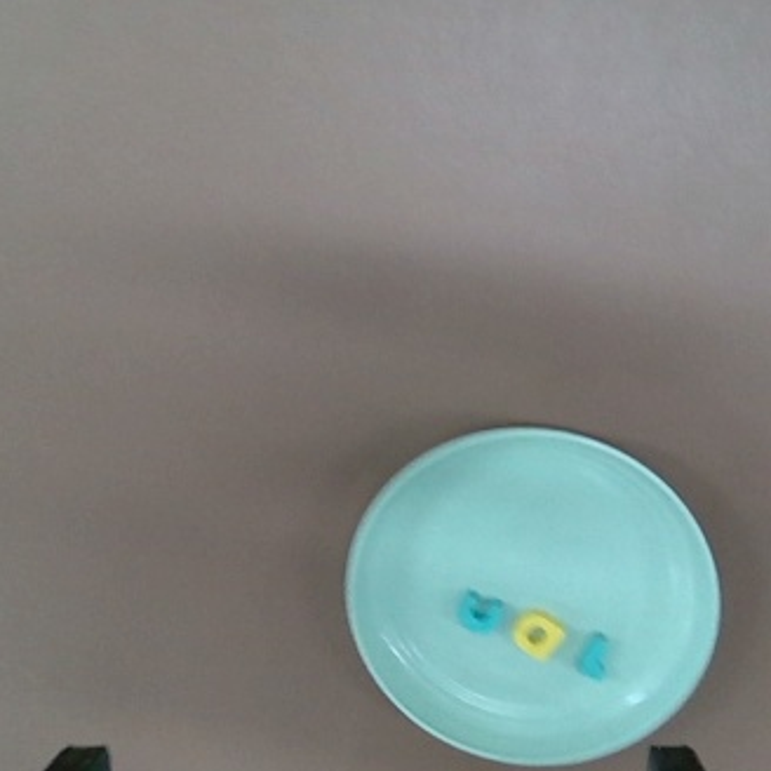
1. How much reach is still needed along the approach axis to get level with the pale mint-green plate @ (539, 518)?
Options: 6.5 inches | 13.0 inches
13.0 inches
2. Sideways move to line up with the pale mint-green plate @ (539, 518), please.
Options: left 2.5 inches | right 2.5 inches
right 2.5 inches
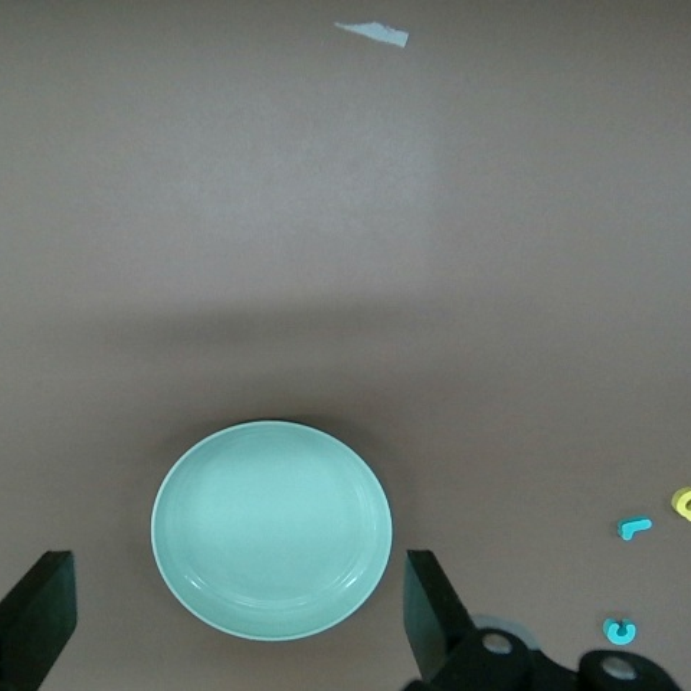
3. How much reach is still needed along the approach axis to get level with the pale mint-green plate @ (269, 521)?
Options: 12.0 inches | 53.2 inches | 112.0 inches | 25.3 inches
12.0 inches
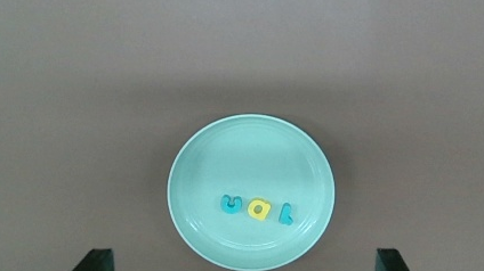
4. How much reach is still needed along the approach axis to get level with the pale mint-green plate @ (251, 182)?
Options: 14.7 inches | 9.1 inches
14.7 inches
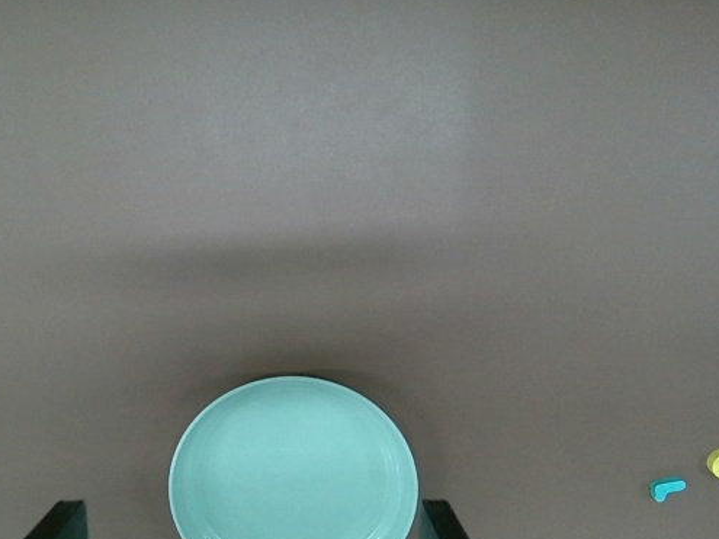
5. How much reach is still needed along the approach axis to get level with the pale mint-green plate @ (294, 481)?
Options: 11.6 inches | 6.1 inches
11.6 inches
